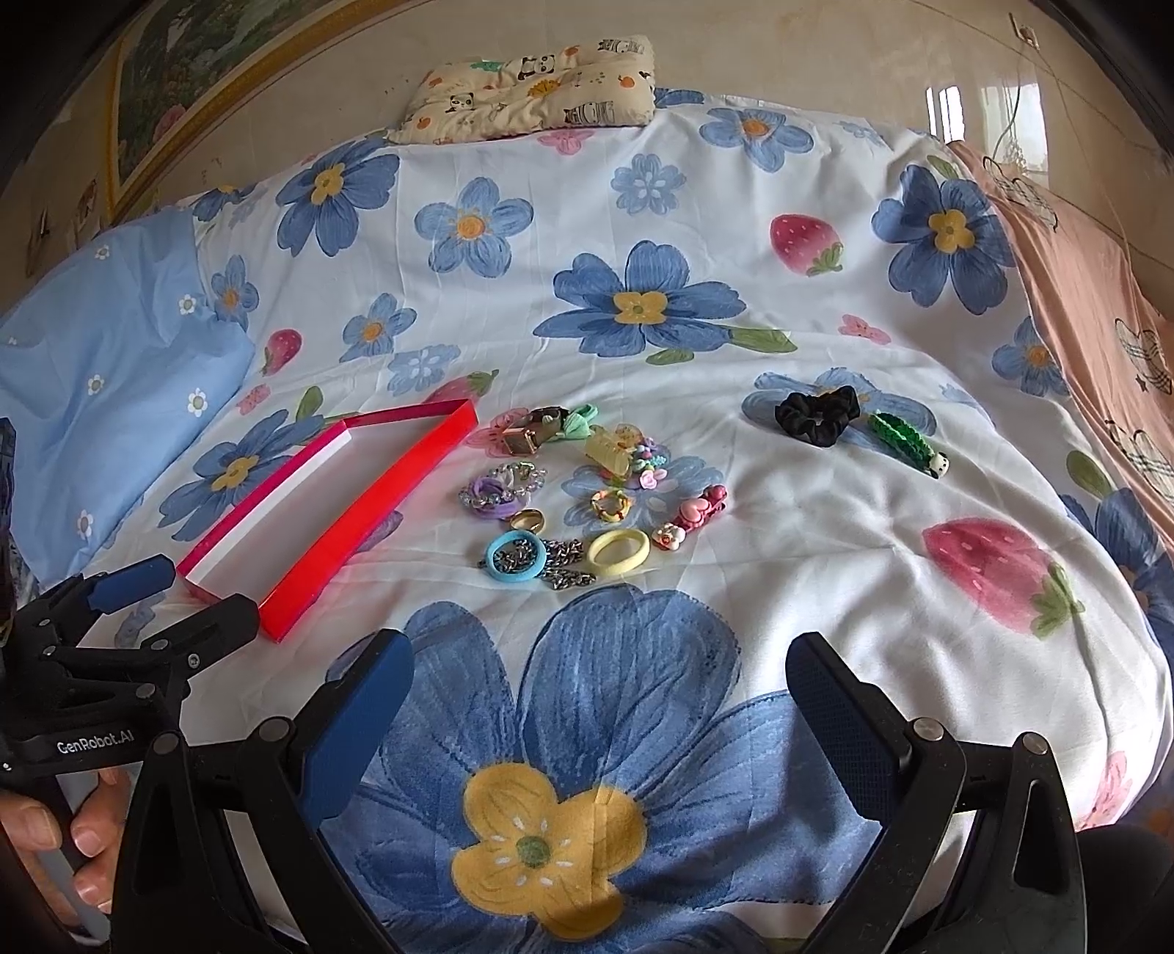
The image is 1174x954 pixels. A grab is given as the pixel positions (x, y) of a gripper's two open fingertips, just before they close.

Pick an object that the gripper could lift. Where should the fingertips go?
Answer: [[589, 477], [655, 437]]

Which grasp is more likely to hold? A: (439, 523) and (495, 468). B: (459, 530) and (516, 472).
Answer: B

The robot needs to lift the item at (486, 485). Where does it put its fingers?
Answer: [[472, 525], [513, 478]]

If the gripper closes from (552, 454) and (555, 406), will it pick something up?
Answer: No

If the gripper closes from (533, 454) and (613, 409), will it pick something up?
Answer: No

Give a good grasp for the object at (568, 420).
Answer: [[525, 423], [608, 429]]

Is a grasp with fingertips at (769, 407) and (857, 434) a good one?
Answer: Yes

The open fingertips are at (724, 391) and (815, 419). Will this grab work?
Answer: No

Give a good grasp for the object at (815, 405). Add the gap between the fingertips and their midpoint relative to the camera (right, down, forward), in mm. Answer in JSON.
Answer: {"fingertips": [[772, 401], [861, 434]], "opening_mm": 82, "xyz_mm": [175, -69, 326]}

